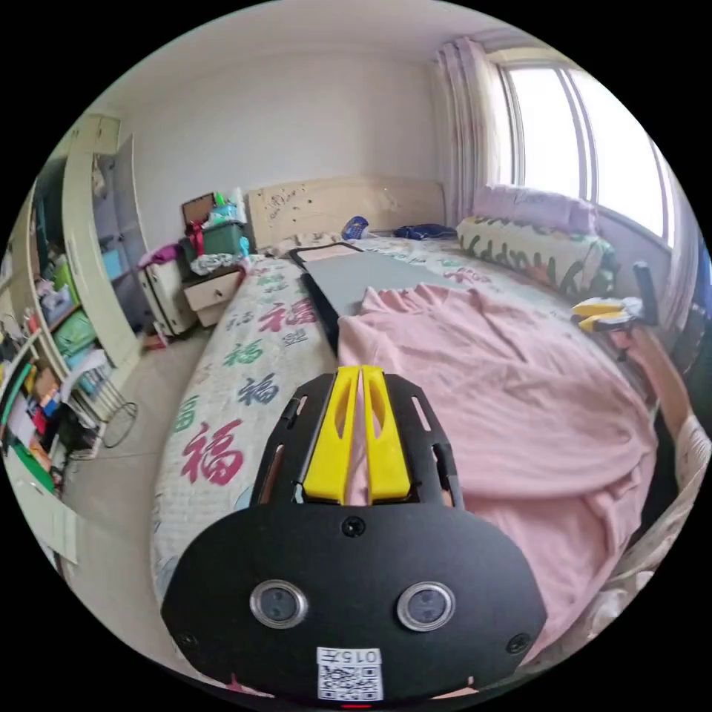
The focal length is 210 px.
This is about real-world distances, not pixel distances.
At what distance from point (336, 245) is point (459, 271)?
1267 millimetres

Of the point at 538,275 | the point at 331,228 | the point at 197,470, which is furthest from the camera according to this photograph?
the point at 331,228

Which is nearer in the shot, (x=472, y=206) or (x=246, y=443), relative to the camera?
(x=246, y=443)

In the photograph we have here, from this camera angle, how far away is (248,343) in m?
0.62

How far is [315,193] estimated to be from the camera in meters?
1.88

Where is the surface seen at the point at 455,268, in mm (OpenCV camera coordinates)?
(558, -561, 1076)

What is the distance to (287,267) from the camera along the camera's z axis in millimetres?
1413

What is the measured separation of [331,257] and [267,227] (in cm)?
122.2

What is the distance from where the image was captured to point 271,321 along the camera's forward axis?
0.72 meters

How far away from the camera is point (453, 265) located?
111.9 centimetres

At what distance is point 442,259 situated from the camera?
1242mm

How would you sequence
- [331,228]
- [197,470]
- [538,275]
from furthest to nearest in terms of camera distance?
[331,228], [538,275], [197,470]

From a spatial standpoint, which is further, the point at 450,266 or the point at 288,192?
the point at 288,192

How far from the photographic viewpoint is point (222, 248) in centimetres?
159.5

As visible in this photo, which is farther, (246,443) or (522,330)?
(522,330)

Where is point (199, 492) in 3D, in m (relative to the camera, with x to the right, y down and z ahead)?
(-0.284, 0.225, 0.257)

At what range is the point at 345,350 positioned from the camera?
45.0 centimetres

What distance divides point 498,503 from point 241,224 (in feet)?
8.74

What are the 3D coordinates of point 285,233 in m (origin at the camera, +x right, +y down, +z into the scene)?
(-0.853, -1.469, 1.996)

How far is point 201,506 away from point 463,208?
9.799 ft

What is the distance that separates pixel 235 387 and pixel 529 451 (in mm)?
621

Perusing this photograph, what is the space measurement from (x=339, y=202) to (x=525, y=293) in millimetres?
2222

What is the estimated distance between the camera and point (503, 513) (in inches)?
7.72
